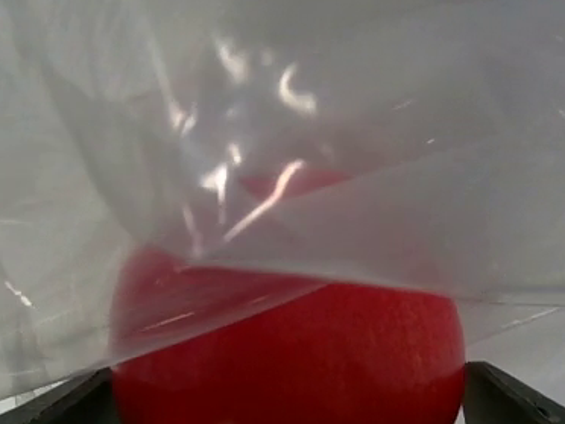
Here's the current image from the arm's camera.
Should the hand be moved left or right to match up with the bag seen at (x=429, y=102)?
Right

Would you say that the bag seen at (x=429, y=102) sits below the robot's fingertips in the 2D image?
No

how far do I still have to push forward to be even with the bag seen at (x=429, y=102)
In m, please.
0.058 metres

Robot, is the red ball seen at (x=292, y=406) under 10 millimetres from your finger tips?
No

